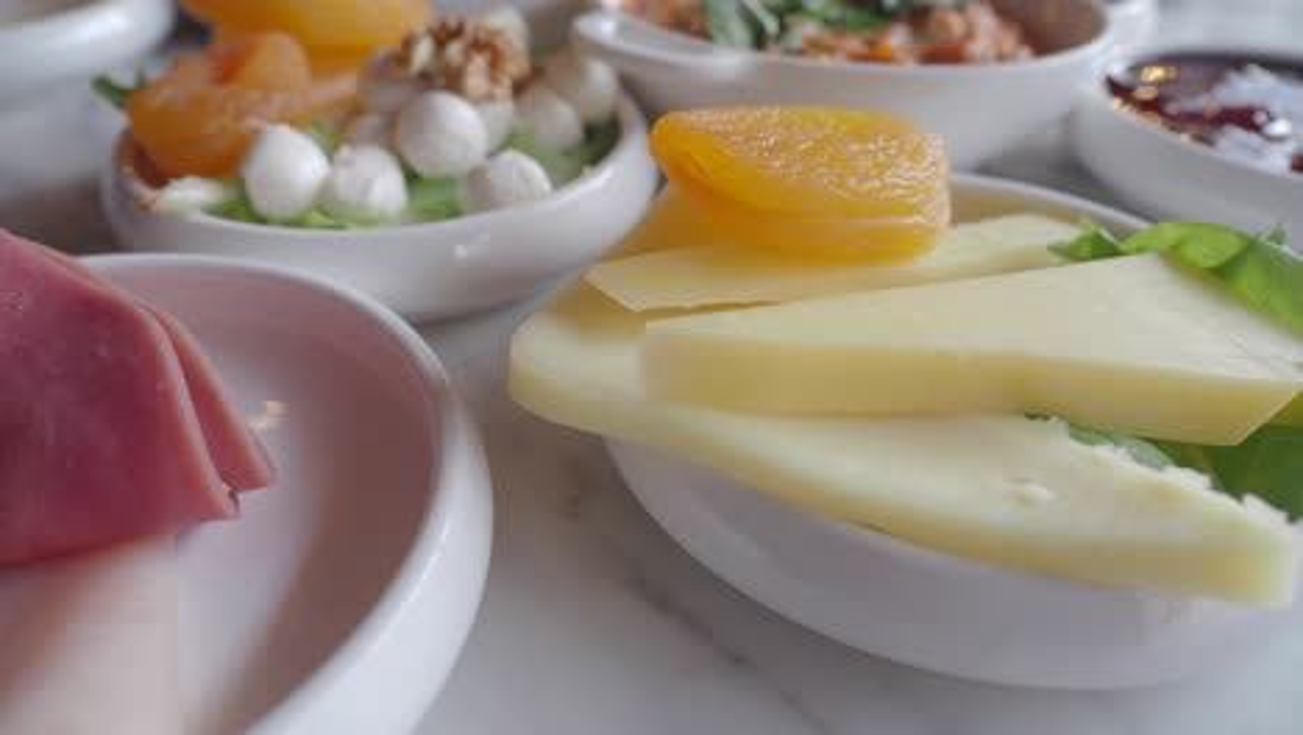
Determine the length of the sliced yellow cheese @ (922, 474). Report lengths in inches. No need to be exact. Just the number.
4
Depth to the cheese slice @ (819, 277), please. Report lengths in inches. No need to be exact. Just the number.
11
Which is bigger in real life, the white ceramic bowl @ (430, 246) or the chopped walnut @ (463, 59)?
white ceramic bowl
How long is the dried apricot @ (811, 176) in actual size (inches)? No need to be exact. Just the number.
2
